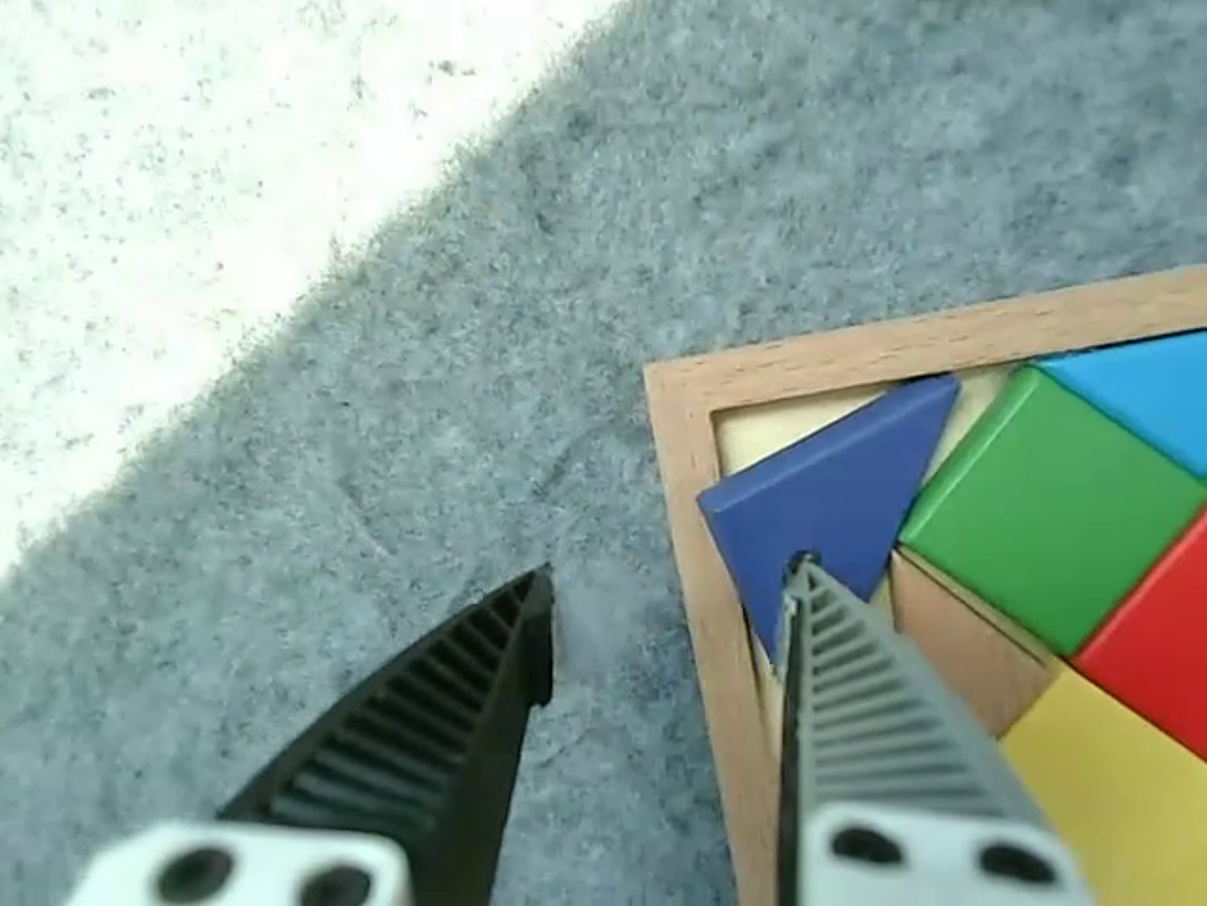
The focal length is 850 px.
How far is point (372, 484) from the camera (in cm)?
16.4
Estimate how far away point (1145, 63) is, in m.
0.135
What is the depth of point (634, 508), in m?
0.158
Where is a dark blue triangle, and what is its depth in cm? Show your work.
Position in the image: (840, 499)
Opposite edges: (814, 432), (885, 565)
Apparent size = sqrt((885 - 814)**2 + (565 - 432)**2) = 151 px
Actual size ~ 2.5 cm
Depth = focal length * actual size / apparent size = 850 * 2.5 / 151 = 14.1 cm
